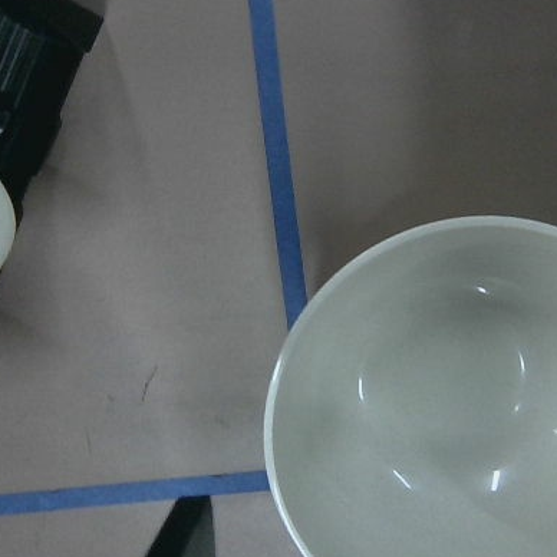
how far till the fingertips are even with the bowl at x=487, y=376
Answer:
14 centimeters.
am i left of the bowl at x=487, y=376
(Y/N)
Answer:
Y.
